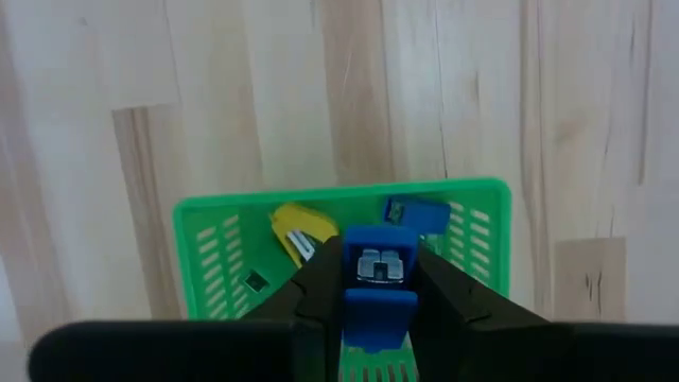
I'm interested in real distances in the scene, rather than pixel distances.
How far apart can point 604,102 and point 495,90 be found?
6.4 cm

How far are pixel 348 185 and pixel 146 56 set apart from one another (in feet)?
0.461

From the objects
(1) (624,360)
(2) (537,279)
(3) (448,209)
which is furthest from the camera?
(2) (537,279)

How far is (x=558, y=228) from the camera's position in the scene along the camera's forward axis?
21.2cm

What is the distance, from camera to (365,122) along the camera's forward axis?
204 mm

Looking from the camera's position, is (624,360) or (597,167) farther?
(597,167)

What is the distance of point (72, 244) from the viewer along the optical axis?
21.9cm

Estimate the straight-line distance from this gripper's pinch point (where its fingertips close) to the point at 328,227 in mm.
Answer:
89

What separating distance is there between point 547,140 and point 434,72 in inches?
3.12

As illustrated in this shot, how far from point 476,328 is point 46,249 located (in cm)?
26.7

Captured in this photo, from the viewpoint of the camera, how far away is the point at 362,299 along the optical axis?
0.077 m

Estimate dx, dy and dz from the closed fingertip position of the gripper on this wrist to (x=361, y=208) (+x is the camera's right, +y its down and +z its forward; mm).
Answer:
(3, -9, 100)

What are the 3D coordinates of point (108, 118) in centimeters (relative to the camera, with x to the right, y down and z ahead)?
(-13.9, -4.5, 20.6)

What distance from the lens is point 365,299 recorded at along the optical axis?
0.253ft

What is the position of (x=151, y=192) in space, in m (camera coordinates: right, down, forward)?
(-0.117, 0.000, 0.213)

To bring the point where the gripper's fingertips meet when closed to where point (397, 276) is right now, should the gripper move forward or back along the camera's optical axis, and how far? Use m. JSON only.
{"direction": "back", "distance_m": 0.029}

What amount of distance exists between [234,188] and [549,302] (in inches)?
8.33

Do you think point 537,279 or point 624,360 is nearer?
point 624,360

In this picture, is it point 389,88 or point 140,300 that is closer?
point 389,88

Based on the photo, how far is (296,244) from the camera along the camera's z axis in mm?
198

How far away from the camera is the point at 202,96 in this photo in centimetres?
20.3

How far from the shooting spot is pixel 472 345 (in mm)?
57

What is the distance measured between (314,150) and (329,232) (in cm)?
5.0

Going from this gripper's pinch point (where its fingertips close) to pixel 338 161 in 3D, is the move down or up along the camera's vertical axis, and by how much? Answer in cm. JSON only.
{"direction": "up", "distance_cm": 3.7}

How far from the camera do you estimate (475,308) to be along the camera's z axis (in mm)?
63

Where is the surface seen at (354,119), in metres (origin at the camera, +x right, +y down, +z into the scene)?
(0.009, -0.043, 0.204)

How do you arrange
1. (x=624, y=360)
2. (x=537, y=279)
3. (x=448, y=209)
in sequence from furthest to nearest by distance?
(x=537, y=279) > (x=448, y=209) > (x=624, y=360)
